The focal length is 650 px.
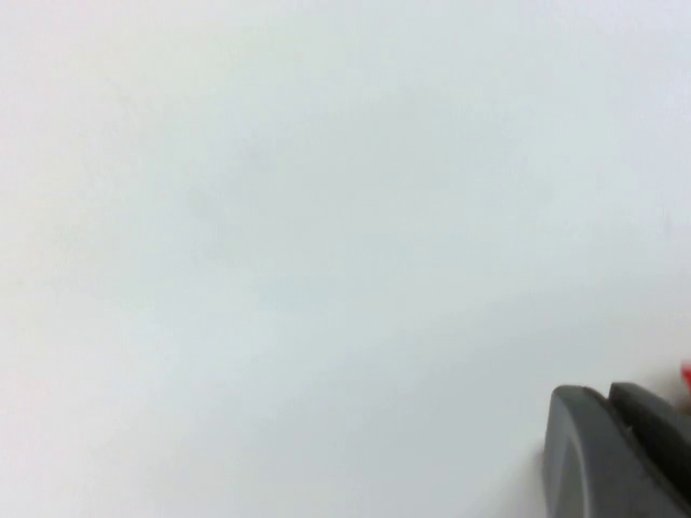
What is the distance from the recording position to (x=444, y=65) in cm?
25.3

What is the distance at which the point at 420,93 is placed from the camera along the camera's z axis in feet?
0.831

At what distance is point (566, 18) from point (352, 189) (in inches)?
4.01

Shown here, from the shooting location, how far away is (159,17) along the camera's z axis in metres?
0.268

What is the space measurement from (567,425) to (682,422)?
0.052 ft

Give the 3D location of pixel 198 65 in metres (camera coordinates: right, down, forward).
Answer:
(-0.058, -0.082, 0.265)

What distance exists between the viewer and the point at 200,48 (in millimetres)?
266

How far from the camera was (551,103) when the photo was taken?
0.243 m

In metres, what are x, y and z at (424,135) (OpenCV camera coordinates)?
(0.032, -0.051, 0.251)

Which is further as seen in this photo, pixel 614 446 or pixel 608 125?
pixel 608 125

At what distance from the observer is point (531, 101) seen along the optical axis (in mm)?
245

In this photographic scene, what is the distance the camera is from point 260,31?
0.264m

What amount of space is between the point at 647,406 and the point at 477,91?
17.2 centimetres

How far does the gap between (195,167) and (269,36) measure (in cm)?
6.0

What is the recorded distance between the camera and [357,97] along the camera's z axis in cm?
25.7

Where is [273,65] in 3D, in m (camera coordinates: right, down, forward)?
(-0.027, -0.081, 0.262)

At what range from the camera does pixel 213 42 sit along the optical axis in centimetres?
26.5

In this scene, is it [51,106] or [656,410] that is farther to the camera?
[51,106]

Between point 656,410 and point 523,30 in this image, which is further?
point 523,30

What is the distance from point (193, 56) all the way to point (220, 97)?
20 mm
